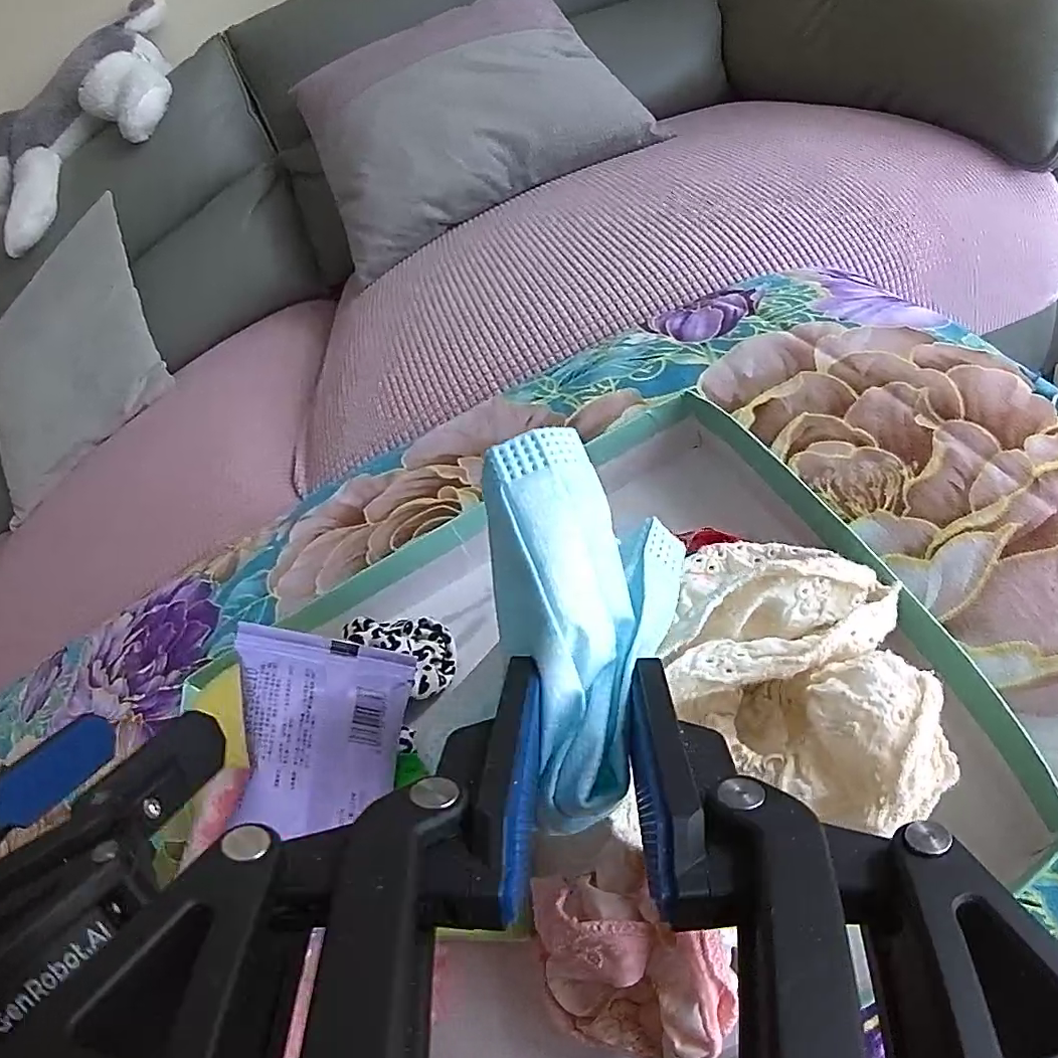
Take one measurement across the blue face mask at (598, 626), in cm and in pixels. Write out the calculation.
Actual size: about 3.5 cm
Endpoints: (500, 636), (672, 619)
Apparent size = sqrt((672 - 500)^2 + (636 - 619)^2) = 173 px
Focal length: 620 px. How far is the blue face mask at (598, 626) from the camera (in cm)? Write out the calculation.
Distance from the camera = focal length * actual size / apparent size = 620 * 3.5 / 173 = 12.5 cm
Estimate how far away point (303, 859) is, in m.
0.066
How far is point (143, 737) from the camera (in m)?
0.290
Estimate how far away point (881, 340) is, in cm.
28.5
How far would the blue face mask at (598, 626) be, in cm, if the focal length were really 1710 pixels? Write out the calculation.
Distance from the camera = focal length * actual size / apparent size = 1710 * 3.5 / 173 = 34.6 cm
